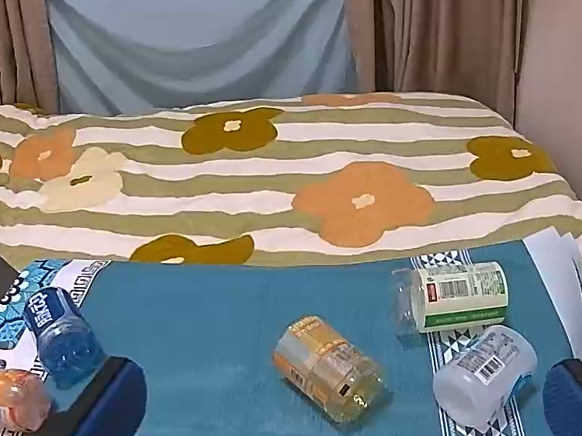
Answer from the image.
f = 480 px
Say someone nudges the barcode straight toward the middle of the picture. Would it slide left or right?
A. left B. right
A
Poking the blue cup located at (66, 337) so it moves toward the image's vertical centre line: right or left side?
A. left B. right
A
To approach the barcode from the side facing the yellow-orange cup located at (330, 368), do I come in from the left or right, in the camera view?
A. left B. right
A
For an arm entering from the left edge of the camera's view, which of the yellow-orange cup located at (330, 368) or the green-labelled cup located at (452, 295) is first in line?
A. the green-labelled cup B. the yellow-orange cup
B
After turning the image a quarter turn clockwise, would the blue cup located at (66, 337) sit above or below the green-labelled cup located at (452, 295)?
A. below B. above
B
